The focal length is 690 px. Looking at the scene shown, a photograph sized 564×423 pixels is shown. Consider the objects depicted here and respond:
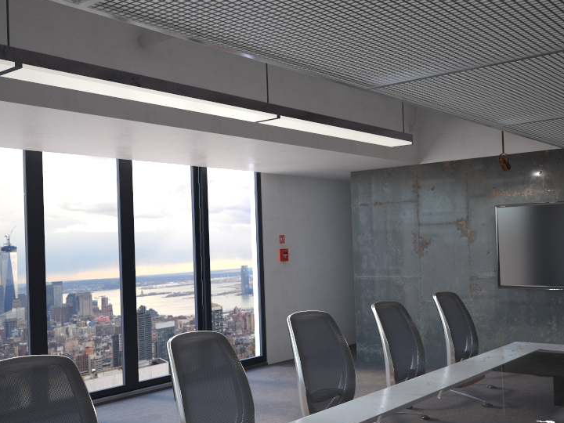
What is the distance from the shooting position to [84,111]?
4782 millimetres

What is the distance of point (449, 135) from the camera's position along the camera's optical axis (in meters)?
8.64

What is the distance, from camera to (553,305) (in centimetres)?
787

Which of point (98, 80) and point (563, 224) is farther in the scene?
point (563, 224)

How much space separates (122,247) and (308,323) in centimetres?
376

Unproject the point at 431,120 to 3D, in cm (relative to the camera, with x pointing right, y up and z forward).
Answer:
(184, 113, 879)

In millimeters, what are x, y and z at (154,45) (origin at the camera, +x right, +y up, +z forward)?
(-983, 1284, 5351)

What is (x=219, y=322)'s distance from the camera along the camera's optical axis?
28.0 ft

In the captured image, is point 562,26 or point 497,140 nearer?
point 562,26

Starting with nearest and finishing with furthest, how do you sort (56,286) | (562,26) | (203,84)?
(562,26), (203,84), (56,286)

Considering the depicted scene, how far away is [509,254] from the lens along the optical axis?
8039 millimetres

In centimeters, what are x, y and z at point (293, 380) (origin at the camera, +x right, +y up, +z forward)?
(13, -197, 808)

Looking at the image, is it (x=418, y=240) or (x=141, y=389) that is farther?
(x=418, y=240)

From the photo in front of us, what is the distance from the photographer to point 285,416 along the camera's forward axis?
20.9 ft

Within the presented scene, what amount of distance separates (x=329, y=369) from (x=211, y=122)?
253 centimetres

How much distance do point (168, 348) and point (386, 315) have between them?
2.00 m

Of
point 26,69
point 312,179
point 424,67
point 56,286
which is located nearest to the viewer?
point 424,67

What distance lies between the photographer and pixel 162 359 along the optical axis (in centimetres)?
782

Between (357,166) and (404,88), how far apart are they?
5.45m

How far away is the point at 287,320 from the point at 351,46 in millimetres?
1951

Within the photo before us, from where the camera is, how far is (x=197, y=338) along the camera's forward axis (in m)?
3.34

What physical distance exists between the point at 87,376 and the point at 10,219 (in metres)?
1.81

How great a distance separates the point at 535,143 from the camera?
26.3 ft
